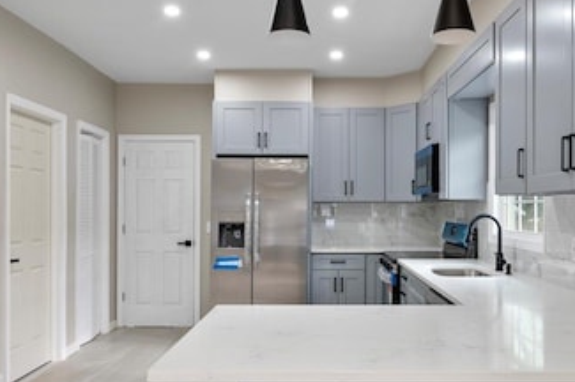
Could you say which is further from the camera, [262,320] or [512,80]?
[512,80]

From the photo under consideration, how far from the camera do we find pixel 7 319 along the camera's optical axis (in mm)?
3787

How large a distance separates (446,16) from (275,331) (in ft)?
3.88

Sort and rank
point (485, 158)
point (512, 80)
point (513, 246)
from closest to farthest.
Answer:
point (512, 80)
point (513, 246)
point (485, 158)

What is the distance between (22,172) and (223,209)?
5.70 feet

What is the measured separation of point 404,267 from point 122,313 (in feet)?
11.1

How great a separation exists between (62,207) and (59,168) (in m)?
0.33

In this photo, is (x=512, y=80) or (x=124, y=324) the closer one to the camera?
(x=512, y=80)

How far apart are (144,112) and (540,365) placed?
5300 millimetres

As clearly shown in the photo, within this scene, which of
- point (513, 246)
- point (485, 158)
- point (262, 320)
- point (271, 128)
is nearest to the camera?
point (262, 320)

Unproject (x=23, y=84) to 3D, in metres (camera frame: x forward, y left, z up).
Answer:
(4.06, 1.92, 0.78)

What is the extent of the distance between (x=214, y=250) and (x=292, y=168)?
1091mm

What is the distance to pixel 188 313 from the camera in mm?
5771

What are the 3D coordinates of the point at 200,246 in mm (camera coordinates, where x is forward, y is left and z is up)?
(5786, 925, -612)

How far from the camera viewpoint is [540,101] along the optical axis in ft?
6.93

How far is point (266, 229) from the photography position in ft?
16.7

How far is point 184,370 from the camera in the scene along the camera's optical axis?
1.24m

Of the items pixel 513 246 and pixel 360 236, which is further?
pixel 360 236

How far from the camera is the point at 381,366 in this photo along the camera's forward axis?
4.09ft

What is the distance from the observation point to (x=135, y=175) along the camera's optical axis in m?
5.85

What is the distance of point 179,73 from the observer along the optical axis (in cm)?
550

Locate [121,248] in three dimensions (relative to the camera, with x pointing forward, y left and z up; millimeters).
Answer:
(5808, 1774, -629)

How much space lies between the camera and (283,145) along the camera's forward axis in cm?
525
